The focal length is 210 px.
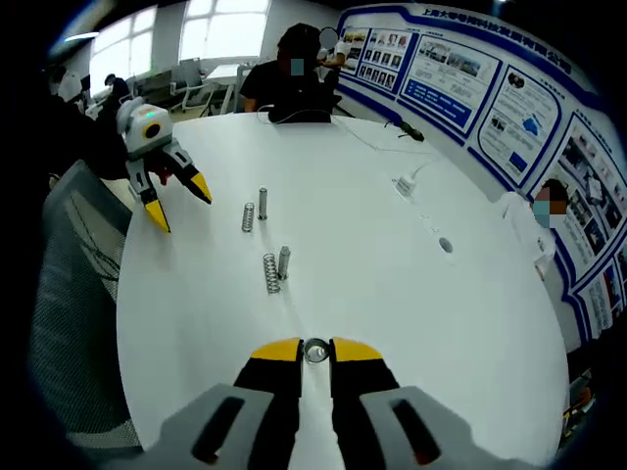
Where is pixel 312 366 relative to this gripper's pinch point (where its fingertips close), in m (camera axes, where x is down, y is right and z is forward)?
(0.078, -0.009, 0.076)

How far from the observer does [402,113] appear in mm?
2189

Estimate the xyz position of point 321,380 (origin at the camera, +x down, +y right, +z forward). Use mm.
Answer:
(154, 6, 194)

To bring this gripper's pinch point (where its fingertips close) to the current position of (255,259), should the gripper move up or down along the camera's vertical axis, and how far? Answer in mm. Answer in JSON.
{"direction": "up", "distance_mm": 38}

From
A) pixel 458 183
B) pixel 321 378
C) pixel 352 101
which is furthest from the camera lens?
pixel 352 101

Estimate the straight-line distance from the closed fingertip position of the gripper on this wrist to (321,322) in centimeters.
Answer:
11.8

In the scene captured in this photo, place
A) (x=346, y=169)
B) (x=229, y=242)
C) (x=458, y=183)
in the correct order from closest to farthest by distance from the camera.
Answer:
(x=229, y=242), (x=346, y=169), (x=458, y=183)

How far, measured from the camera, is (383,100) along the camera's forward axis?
2.397 meters

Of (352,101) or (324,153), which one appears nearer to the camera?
(324,153)

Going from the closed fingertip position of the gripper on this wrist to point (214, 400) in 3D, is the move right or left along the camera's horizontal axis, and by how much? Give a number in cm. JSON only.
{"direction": "left", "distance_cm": 3.6}

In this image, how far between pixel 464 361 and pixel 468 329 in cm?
6.2

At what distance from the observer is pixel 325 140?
56.0 cm

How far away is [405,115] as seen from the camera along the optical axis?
2160 millimetres

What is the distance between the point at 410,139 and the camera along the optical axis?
2.665 ft

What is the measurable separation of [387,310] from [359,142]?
1.782 ft

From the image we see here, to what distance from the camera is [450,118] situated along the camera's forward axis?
5.229ft

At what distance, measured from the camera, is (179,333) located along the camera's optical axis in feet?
0.613

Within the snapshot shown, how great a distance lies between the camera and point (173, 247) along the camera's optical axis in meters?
0.253

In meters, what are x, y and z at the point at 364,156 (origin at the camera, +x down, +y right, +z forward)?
(-0.248, 0.138, 0.547)

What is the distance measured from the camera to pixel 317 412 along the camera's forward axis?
0.168 metres

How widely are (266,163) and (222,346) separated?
1.222ft

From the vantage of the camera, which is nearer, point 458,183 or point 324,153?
point 324,153

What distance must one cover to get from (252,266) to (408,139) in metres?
0.887

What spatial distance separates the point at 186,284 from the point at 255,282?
94 mm

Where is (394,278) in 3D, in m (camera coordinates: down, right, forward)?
(0.056, 0.120, 0.302)

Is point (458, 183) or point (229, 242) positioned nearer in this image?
point (229, 242)

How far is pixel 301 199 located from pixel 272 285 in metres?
0.177
